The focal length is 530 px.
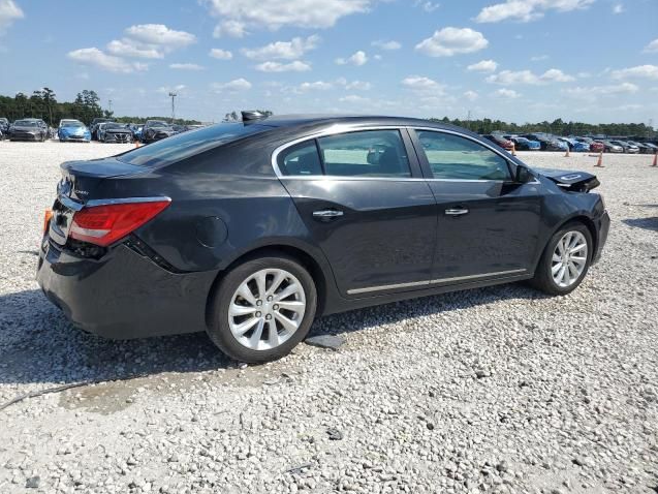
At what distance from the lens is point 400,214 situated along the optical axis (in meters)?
3.89

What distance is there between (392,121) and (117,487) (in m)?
3.06

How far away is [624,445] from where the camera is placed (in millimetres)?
2809

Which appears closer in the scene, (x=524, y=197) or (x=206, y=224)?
(x=206, y=224)

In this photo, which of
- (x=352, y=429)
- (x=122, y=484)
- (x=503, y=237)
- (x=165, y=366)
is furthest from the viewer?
(x=503, y=237)

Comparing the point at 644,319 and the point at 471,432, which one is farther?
the point at 644,319

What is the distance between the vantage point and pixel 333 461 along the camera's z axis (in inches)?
102

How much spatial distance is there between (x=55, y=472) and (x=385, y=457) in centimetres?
154

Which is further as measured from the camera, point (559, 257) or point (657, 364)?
point (559, 257)

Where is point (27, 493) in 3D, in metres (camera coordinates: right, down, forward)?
(-1.29, 1.06, 2.29)

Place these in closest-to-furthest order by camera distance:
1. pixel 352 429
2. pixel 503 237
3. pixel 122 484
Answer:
pixel 122 484 → pixel 352 429 → pixel 503 237

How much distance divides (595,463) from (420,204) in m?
2.03

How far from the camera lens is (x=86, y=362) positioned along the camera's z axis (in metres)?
3.48

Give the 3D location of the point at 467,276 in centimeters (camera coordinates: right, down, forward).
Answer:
(114, 24, 439)

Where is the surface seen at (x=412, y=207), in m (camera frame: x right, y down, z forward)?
(0.62, -0.29, 3.95)

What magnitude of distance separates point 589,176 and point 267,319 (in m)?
3.85

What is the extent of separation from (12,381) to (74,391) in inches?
15.7

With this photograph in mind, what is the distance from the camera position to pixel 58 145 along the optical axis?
30.5 m

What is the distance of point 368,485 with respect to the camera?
2.43m

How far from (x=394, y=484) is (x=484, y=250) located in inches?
96.5

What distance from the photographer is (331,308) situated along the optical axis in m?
3.80

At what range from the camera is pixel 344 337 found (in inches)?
159

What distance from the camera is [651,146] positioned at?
2111 inches
